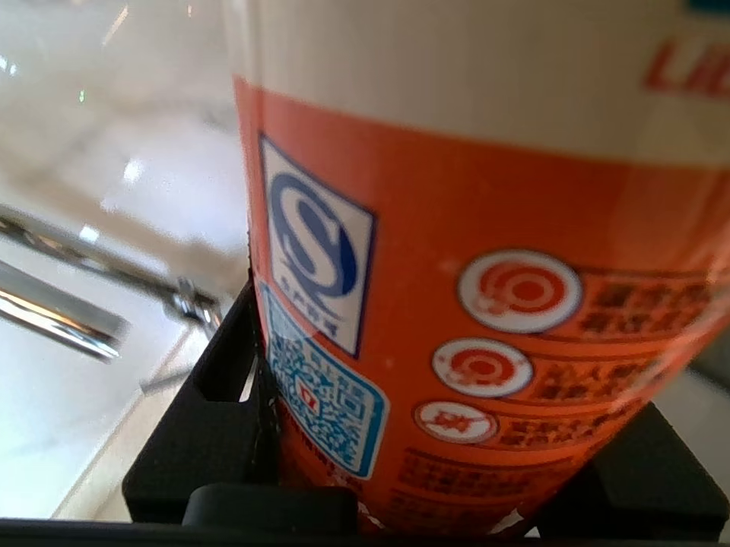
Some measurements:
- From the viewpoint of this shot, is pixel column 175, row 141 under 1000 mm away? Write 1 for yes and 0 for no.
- 1
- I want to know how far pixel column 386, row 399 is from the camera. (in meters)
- Its depth is about 0.065 m.
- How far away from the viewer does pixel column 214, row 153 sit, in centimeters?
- Somewhere near 47.5 cm.
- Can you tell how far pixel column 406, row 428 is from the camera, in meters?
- Roughly 0.067 m from the viewpoint.
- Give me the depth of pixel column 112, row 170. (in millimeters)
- Around 432 mm.
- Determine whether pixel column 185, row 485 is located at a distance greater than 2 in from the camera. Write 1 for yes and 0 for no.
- 1
